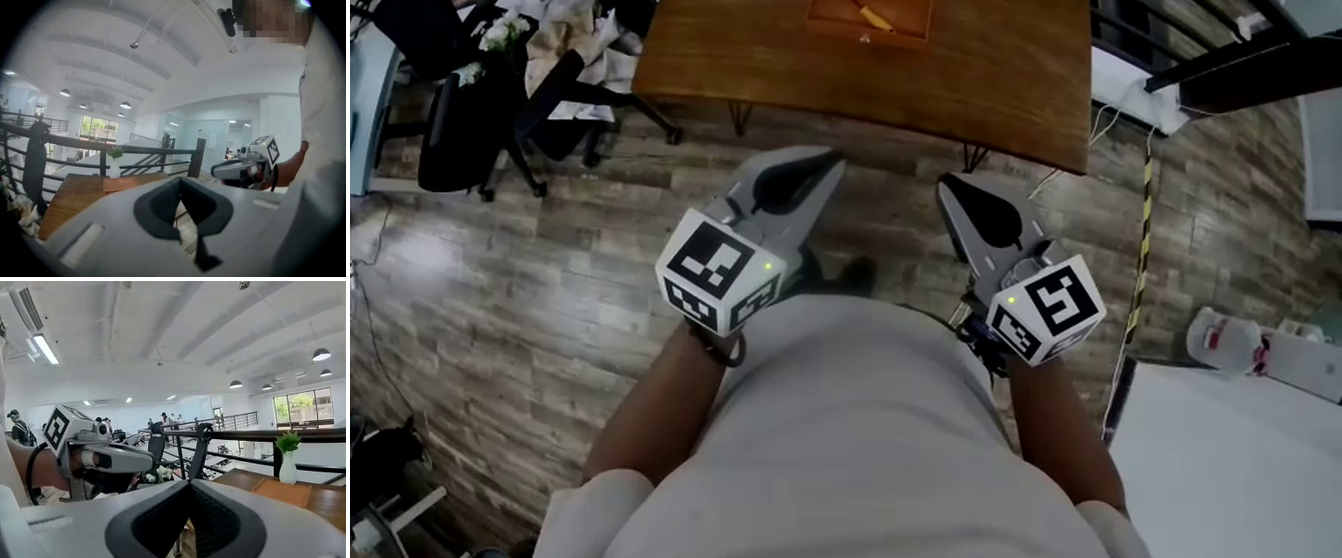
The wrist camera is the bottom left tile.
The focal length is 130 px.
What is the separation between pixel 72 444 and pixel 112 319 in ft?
10.934

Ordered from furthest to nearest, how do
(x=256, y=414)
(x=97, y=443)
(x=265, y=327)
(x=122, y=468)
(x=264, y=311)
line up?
(x=256, y=414), (x=265, y=327), (x=264, y=311), (x=97, y=443), (x=122, y=468)

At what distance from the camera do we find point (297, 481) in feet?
1.731

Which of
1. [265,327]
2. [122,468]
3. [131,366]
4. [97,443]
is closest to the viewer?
[122,468]

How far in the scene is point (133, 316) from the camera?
2.764 m

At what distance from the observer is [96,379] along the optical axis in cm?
468.7

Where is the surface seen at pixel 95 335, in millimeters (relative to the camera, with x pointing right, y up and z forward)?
(-2196, 2272, 3092)

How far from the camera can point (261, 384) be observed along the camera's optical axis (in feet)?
18.567

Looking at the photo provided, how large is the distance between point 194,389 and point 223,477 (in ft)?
17.217

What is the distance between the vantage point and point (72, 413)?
7.93 inches

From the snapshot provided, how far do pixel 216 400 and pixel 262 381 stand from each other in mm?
2631

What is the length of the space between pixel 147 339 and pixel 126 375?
1760 mm

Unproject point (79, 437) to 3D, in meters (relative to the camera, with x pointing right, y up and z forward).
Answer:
(-0.149, -0.029, 0.193)

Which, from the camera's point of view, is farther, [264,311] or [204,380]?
[204,380]

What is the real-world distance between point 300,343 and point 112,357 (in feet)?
22.840

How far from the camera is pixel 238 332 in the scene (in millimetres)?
3557

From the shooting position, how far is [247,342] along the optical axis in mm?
3933

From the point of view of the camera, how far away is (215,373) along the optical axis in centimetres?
586.9

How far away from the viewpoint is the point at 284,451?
1.795 feet

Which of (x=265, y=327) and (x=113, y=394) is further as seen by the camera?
(x=113, y=394)

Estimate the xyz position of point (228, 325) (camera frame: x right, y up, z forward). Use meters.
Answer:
(1.582, 2.834, 3.274)

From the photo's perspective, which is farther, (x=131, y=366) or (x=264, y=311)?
(x=131, y=366)

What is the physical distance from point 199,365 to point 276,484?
5.940 metres
